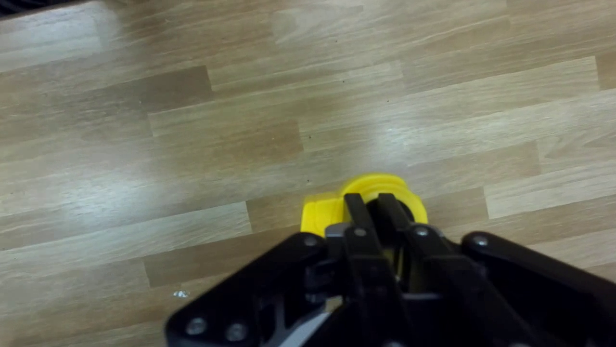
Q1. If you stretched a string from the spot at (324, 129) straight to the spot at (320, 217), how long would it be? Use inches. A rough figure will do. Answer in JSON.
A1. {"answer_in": 4}

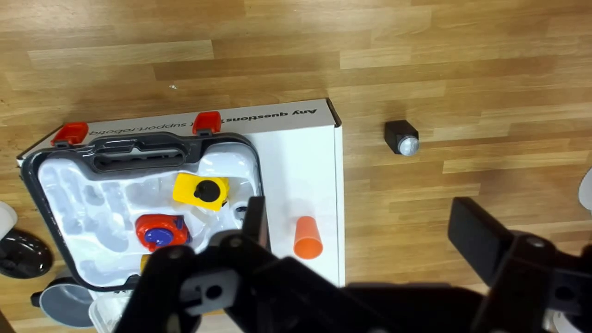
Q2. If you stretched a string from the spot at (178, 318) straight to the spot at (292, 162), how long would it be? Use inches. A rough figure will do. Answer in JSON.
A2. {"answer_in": 14}

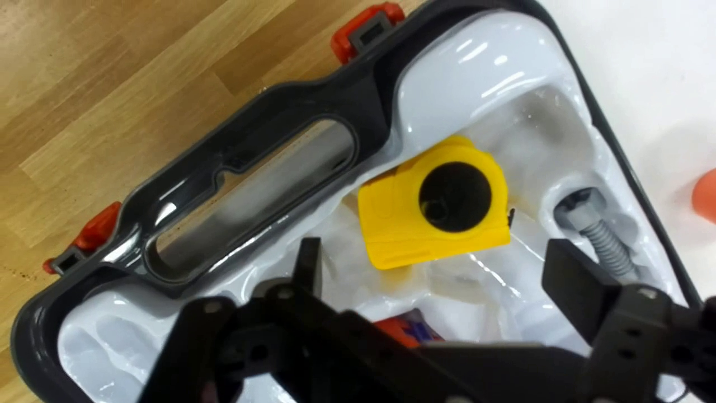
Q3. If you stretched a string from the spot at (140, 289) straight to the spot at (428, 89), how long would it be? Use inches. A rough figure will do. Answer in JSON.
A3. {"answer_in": 6}

